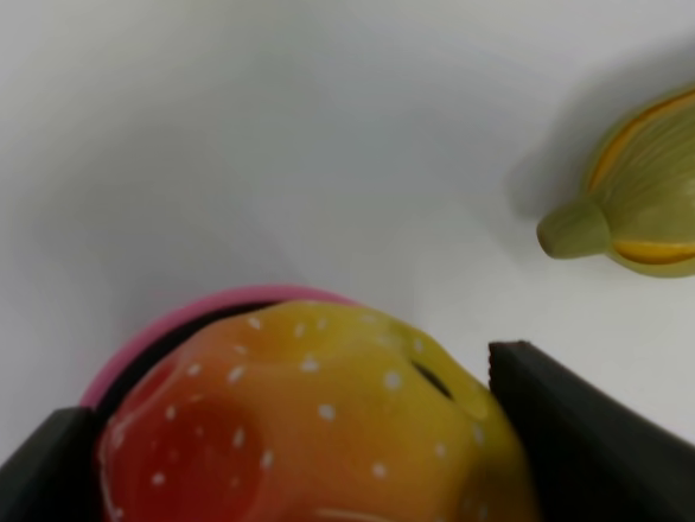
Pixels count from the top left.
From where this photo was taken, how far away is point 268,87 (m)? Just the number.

0.204

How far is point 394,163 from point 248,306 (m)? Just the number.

0.059

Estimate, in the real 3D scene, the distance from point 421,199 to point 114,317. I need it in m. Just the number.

0.091

